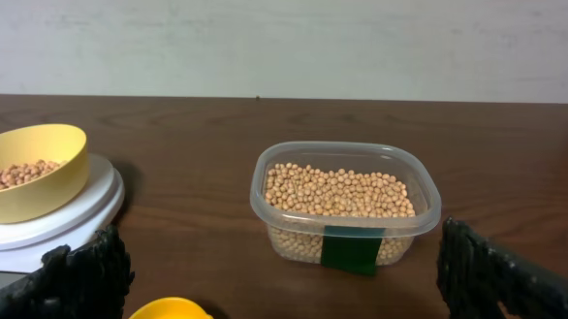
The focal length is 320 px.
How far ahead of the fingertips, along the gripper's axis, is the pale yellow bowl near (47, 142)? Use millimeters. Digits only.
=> 237
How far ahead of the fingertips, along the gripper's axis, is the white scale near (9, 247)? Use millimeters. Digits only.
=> 138
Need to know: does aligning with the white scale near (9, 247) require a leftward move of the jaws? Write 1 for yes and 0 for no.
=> 1
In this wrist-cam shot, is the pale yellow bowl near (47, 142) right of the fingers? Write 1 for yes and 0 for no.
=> 0
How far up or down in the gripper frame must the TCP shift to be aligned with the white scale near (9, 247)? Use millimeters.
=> down by 123
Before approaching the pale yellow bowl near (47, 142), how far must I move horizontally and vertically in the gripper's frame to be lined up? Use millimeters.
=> left by 250, down by 66
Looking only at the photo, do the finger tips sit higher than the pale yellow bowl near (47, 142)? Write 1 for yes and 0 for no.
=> 0
